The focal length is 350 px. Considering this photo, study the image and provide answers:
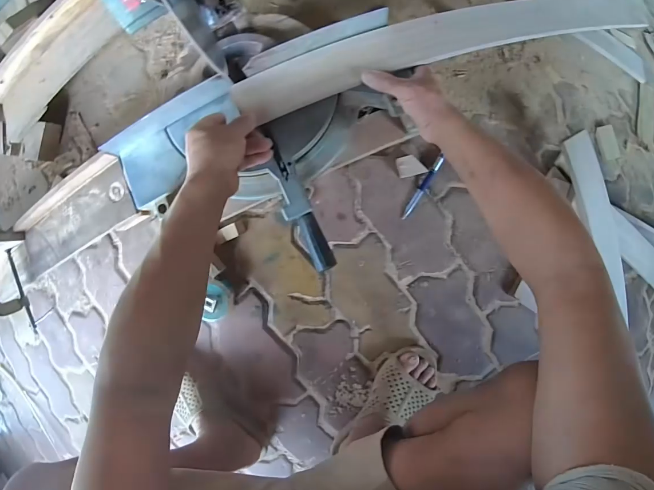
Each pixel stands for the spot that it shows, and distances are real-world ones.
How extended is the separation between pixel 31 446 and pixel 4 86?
41.14 inches

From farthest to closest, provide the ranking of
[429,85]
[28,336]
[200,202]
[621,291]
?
[28,336], [621,291], [429,85], [200,202]

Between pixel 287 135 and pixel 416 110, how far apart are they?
0.577 ft

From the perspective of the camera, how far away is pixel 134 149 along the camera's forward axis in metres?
0.471

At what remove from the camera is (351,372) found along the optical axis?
60.4 centimetres

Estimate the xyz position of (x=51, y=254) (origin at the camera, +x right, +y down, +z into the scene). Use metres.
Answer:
(-0.483, 0.011, 0.484)

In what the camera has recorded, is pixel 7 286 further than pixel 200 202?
Yes

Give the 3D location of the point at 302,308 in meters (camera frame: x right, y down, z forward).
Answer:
(-0.042, 0.109, 0.598)

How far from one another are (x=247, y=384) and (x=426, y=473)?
416mm

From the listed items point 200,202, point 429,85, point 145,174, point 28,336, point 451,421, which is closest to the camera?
point 451,421

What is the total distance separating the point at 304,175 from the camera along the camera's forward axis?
0.494 m

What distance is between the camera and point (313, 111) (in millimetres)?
467

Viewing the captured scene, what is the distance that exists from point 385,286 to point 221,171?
34.0cm

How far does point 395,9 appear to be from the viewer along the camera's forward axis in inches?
21.68

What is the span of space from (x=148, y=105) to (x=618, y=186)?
3.217ft

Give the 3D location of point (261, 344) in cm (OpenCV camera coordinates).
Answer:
(-11.5, 17.6, 60.2)

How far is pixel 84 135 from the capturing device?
1.930ft

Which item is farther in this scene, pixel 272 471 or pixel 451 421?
pixel 272 471

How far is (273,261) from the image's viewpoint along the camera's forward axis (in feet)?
1.915

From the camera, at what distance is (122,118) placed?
0.590 m

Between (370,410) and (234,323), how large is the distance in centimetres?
28.4

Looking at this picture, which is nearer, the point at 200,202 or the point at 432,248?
the point at 200,202

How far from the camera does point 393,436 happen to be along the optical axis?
14.66 inches
